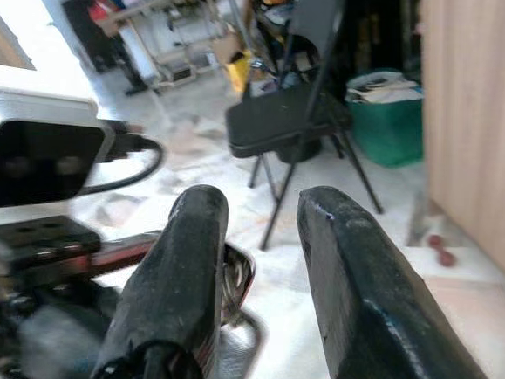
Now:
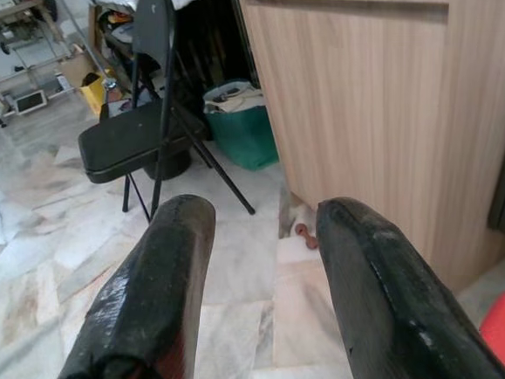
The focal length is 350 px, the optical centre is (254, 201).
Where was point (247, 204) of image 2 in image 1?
[375, 202]
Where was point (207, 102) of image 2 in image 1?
[350, 90]
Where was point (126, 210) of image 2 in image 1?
[251, 186]
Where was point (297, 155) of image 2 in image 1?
[451, 160]
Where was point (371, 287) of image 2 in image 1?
on the gripper
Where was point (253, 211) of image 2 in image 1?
[380, 211]
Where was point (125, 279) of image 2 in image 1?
on the gripper
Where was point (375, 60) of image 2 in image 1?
out of view
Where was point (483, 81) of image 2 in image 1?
out of view
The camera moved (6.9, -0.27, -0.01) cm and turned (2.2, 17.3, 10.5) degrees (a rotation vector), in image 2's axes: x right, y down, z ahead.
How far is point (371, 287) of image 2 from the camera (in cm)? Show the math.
Match in image 1: it moves with the camera, so can't triangulate
Depth ≈ 6.6 cm
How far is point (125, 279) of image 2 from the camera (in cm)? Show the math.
Match in image 1: it moves with the camera, so can't triangulate
Depth ≈ 6.3 cm
